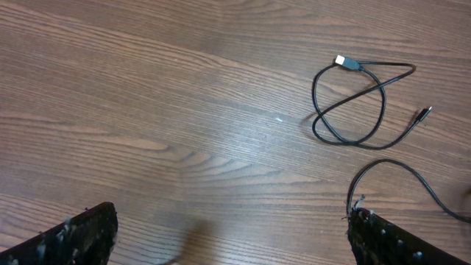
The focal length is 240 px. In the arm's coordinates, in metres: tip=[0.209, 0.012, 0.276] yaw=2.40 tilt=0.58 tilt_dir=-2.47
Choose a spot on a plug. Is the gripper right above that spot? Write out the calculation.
Plug: pixel (349, 63)
Spot straight below the gripper: (216, 174)
Error right in the picture ≈ 0.219 m
Error up in the picture ≈ 0.187 m
Picture right, in the arm's axes = (cos(yaw), sin(yaw)) = (cos(2.40), sin(2.40)) = (-0.737, 0.675)
Picture up, in the arm's axes = (-sin(yaw), cos(yaw)) = (-0.675, -0.737)
Move = error right * picture right + error up * picture up = 0.219 * (-0.737, 0.675) + 0.187 * (-0.675, -0.737) = (-0.288, 0.010) m
Target = tip + move = (0.209, 0.012) + (-0.288, 0.010) = (-0.079, 0.022) m
Length of the move = sqrt((-0.288)^2 + 0.010^2) = 0.288 m
Lined up (within 0.02 m)? 0.288 >= 0.02, so no
